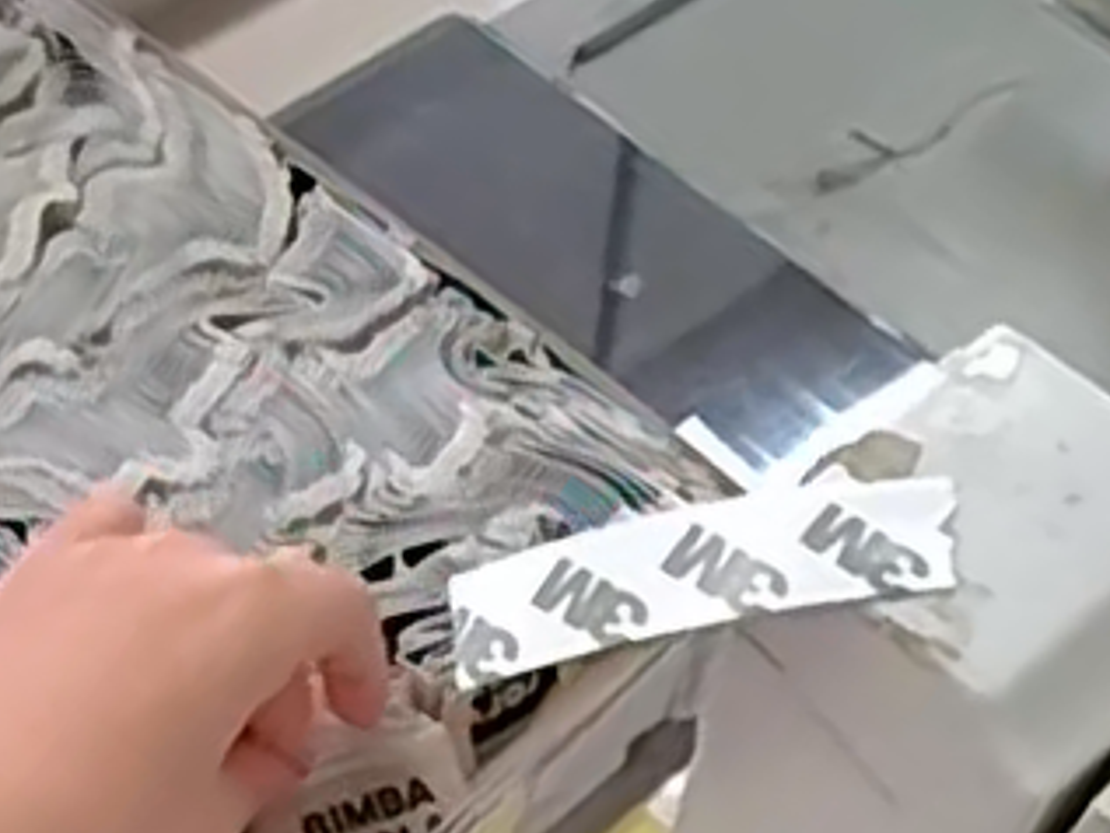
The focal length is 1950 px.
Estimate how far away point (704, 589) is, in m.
0.223
